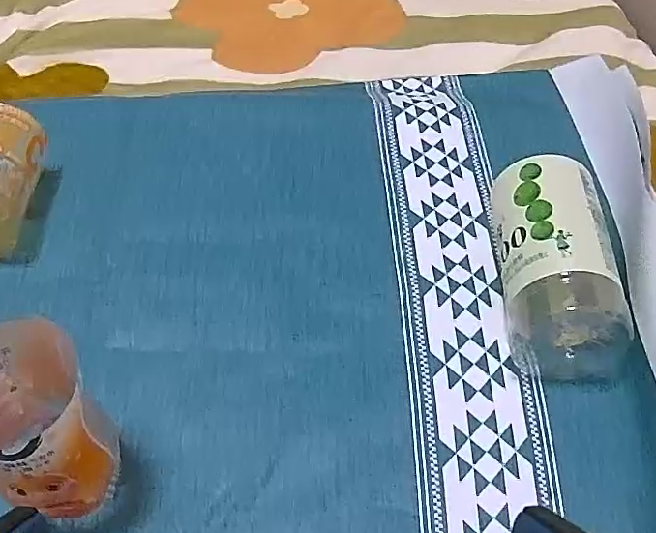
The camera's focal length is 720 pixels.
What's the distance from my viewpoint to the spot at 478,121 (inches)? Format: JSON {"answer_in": 18.5}
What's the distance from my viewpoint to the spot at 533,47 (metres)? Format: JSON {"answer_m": 0.796}
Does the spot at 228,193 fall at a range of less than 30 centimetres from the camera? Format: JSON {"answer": false}
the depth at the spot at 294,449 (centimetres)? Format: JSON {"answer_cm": 32.3}
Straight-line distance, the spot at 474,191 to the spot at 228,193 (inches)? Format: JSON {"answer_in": 5.8}
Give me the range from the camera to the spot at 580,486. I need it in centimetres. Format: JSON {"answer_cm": 31.4}
